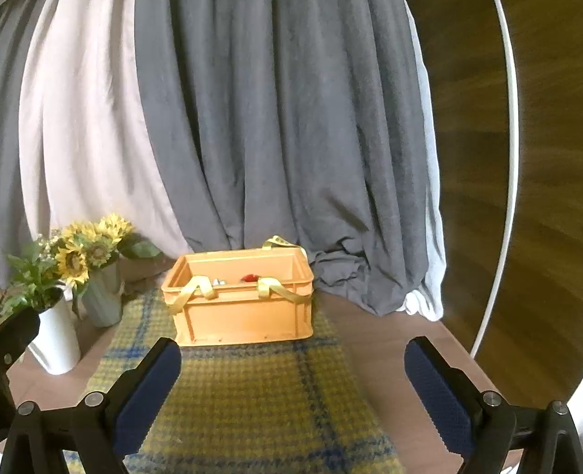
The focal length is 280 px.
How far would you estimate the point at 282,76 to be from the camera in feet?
1.943

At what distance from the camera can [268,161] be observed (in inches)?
24.94

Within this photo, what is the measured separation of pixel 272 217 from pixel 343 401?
452 millimetres

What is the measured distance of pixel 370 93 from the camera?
509 millimetres

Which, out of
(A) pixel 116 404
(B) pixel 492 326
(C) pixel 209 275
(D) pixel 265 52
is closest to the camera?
(A) pixel 116 404

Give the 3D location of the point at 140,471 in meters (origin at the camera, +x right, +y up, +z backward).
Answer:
(-0.209, -0.315, -0.240)

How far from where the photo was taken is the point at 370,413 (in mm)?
359

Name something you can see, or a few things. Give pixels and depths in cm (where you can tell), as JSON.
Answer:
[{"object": "mat", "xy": [251, 422], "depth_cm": 35.4}, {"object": "wooden wall", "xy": [562, 171]}]

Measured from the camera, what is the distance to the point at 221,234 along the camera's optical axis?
0.721 metres

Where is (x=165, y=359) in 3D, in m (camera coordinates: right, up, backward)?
(-0.047, -0.044, -0.089)

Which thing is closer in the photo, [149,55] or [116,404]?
[116,404]

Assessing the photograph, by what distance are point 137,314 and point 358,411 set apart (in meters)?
0.564

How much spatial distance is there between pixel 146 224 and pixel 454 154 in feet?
2.546

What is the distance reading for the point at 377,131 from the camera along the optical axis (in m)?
0.521

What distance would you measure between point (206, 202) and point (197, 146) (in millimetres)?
145

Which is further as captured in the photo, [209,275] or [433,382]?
[209,275]

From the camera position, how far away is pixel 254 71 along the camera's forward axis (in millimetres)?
554

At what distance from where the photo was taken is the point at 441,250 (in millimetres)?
583
